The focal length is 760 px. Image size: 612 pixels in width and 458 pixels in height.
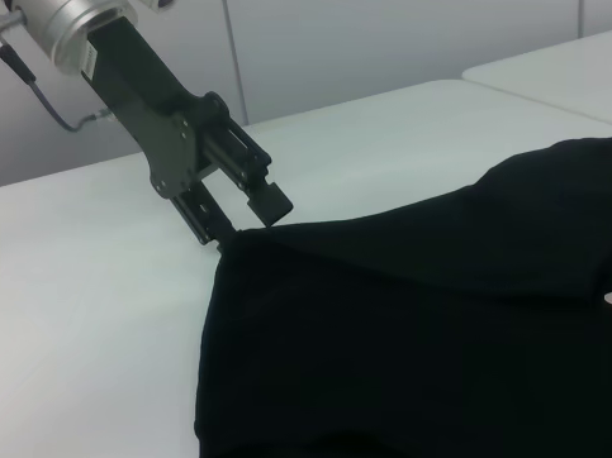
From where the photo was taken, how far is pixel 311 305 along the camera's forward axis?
0.406 metres

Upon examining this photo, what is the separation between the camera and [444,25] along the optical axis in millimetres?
854

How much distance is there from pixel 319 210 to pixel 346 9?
1.191 feet

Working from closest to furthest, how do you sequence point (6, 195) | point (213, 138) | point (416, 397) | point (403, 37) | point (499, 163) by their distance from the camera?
1. point (416, 397)
2. point (213, 138)
3. point (499, 163)
4. point (6, 195)
5. point (403, 37)

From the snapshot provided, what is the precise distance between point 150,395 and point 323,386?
8.5 cm

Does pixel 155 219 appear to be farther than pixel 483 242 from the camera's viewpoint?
Yes

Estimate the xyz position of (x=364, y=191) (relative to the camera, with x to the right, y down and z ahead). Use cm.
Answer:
(4.2, -2.7, 55.4)

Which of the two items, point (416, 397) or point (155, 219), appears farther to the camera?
point (155, 219)

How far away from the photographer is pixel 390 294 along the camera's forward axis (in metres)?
0.407

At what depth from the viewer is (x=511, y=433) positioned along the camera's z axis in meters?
0.297

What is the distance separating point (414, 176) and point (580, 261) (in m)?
0.176

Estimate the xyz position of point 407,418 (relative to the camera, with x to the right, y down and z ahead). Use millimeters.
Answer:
(41, 78, 313)

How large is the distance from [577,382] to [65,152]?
0.616m

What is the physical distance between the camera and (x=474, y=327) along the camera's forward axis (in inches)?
14.51

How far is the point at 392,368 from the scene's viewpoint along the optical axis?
345mm

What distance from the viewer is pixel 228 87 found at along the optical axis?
819mm

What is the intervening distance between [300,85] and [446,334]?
52.1cm

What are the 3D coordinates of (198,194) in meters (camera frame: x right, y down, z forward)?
(-0.067, -0.022, 0.479)

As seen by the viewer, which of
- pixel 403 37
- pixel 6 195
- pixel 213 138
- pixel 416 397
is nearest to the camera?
pixel 416 397

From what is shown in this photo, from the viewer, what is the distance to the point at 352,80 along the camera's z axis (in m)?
0.851

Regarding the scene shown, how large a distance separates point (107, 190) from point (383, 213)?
0.839 feet

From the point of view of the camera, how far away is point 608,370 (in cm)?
32.6
